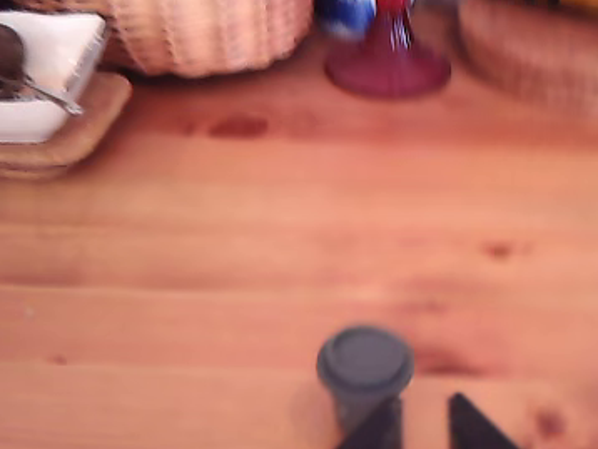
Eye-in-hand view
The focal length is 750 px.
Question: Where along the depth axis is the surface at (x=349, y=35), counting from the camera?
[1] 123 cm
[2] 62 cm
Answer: 2

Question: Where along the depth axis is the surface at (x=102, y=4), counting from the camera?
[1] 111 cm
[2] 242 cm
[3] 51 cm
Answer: 3

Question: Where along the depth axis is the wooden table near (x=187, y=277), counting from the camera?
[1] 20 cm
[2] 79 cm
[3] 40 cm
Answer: 3

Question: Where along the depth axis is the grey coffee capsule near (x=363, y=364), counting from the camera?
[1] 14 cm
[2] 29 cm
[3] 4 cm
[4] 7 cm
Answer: 2

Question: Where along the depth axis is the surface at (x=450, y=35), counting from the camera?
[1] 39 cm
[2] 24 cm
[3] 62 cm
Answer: 3

